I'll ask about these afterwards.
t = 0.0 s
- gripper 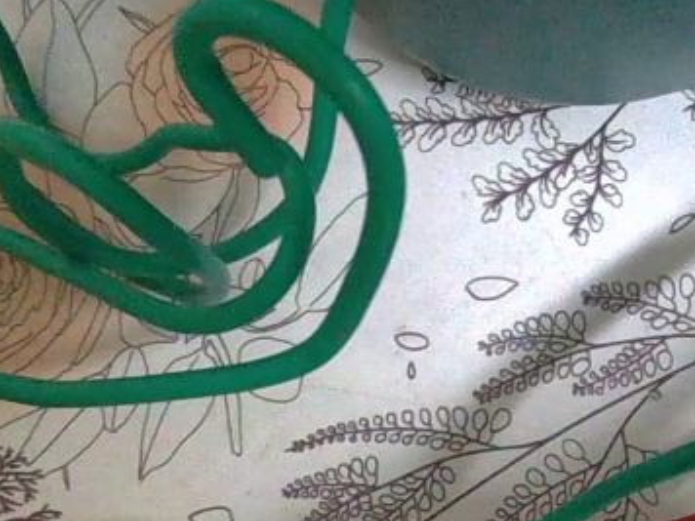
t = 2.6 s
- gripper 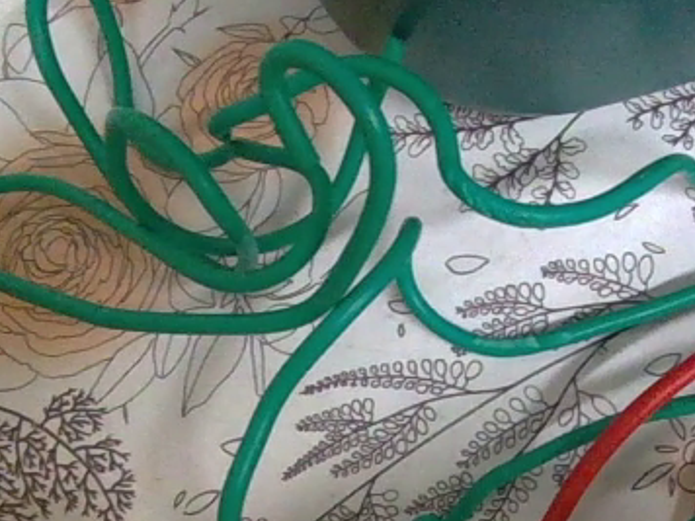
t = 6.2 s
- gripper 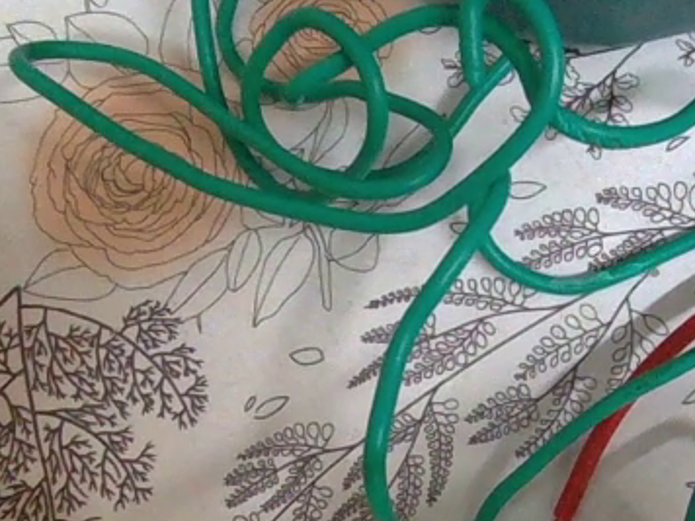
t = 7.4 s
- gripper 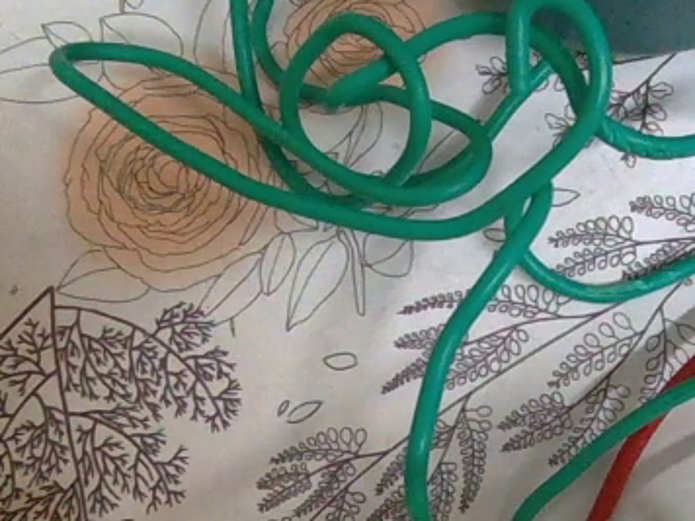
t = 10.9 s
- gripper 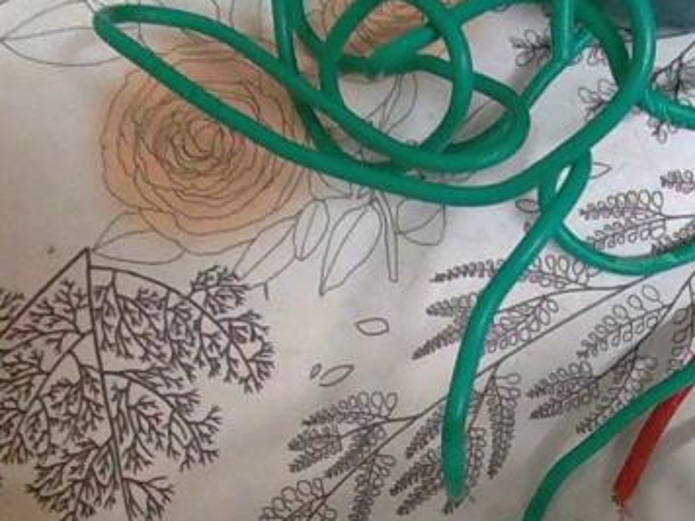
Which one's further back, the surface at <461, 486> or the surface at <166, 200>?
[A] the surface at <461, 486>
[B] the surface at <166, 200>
[B]
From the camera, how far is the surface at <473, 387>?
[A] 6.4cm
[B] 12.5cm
[B]
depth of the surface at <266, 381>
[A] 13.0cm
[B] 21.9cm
[A]
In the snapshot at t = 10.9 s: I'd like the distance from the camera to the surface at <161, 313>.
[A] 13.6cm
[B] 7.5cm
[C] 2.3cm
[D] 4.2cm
[A]
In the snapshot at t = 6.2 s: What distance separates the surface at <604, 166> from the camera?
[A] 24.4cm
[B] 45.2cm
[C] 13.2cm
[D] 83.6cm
[C]
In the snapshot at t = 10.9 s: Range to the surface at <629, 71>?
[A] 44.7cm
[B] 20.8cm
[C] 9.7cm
[C]
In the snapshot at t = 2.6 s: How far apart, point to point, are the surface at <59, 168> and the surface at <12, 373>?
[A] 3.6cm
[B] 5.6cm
[A]
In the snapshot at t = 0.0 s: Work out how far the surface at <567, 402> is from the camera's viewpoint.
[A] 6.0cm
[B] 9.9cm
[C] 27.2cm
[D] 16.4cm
[B]
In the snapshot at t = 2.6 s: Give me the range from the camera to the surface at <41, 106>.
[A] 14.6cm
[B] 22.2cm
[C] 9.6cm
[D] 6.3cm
[A]
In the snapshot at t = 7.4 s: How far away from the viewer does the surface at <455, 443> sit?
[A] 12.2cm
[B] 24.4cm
[A]
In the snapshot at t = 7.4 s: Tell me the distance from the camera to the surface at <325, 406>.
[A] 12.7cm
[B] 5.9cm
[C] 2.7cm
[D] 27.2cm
[A]
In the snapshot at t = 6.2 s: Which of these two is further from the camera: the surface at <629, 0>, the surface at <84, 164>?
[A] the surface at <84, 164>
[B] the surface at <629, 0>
[A]
